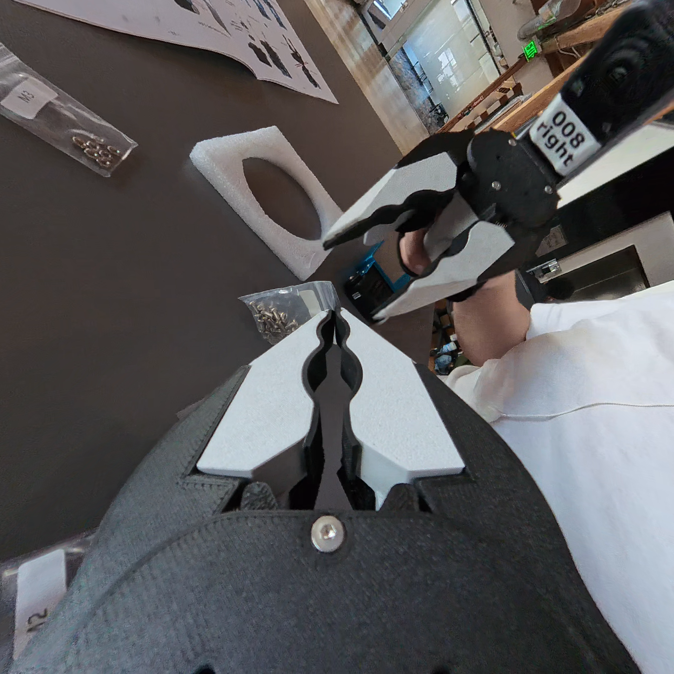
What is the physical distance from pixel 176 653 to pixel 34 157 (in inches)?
7.71

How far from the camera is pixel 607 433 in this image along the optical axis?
207mm

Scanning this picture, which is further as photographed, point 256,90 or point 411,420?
point 256,90

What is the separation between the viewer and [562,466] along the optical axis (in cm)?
20.5

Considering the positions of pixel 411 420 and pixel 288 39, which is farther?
pixel 288 39

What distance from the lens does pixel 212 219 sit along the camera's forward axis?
0.629 feet

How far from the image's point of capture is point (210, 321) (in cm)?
16.3

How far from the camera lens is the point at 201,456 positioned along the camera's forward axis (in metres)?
0.067

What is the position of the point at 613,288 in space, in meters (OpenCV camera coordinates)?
(4.331, -0.761, 4.425)

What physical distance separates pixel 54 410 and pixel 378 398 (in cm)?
12.0

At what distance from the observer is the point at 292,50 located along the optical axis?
40.4 cm

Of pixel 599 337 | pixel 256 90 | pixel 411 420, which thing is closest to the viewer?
pixel 411 420

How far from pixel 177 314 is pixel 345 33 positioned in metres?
7.115

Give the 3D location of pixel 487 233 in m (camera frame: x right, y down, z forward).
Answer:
(0.092, -0.063, 0.173)

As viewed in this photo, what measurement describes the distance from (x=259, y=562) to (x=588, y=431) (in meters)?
0.263

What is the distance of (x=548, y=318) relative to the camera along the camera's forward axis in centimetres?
34.5

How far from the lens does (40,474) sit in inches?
3.83
